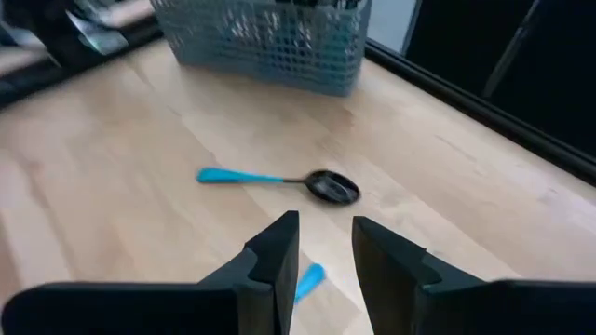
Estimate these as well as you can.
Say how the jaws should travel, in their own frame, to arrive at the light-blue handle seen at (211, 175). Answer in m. left: 0.119 m, then down: 0.081 m, then forward: 0.248 m
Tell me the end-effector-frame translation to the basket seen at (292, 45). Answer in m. left: 0.021 m, then up: 0.070 m, then forward: 0.345 m
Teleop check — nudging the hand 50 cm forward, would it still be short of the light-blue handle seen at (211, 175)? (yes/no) no
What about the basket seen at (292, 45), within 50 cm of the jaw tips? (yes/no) yes
